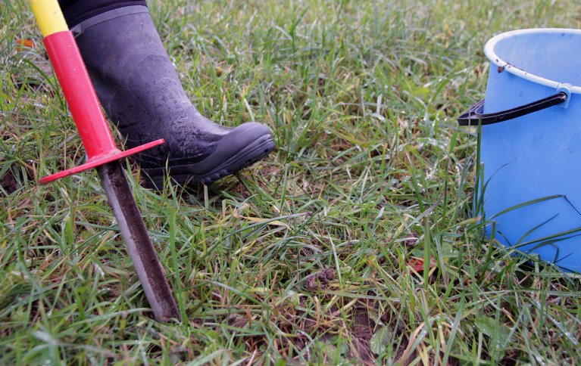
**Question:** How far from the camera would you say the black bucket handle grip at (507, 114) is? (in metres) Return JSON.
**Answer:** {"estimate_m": 1.10}

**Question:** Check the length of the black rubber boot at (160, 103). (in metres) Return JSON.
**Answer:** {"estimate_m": 0.38}

